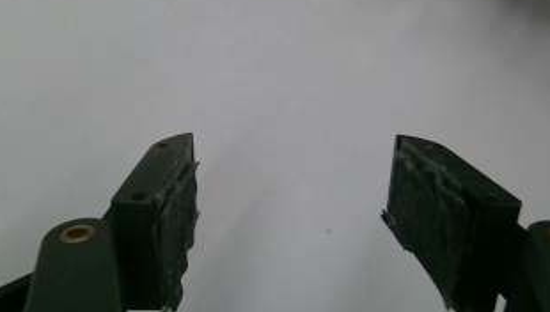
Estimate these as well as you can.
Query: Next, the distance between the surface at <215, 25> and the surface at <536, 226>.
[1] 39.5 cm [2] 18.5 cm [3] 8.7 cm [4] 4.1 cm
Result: 2
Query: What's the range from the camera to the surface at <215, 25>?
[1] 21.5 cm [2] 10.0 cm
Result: 1
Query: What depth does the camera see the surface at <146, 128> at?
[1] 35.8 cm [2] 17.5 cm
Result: 2
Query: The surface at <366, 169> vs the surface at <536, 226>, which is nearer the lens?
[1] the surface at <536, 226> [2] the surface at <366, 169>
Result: 1
